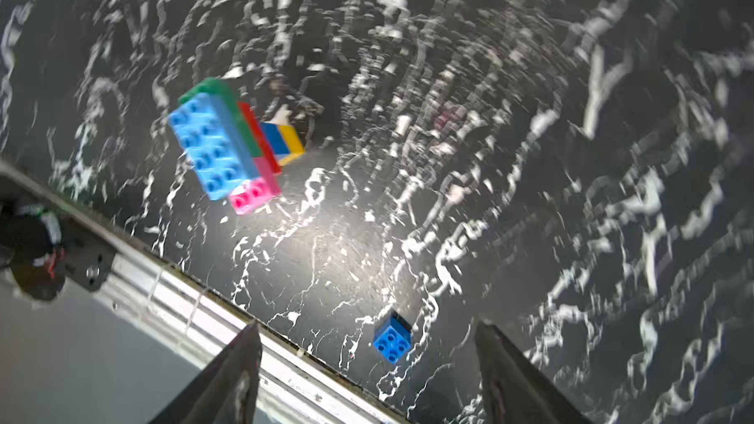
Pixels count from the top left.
- hand lateral shift for the dark blue lego brick near (x=275, y=140): Left 0.093 meters.
- TCP delta to the blue building block near (x=201, y=121): Left 0.118 meters / up 0.036 meters / forward 0.123 meters.
- tool tip to the green brick near (x=212, y=86): 0.200 meters.
- gripper advance to level with the dark blue lego brick near (x=275, y=140): 0.188 meters.
